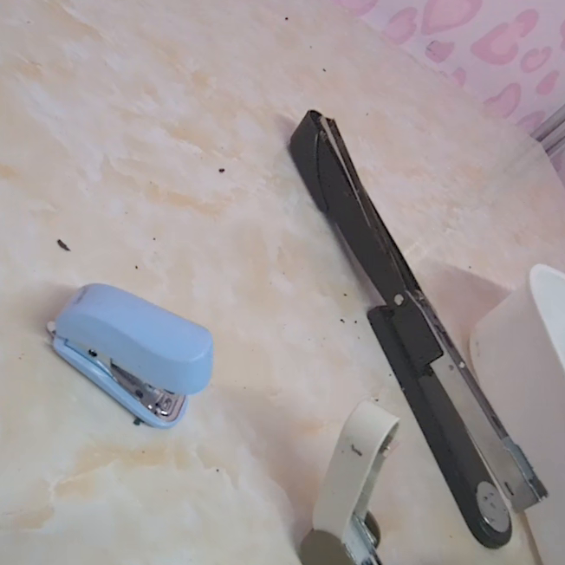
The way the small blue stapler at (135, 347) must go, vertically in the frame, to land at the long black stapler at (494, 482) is down.
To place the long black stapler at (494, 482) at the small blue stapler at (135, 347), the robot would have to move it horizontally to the left in the image.
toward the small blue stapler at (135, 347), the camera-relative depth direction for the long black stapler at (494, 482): closer
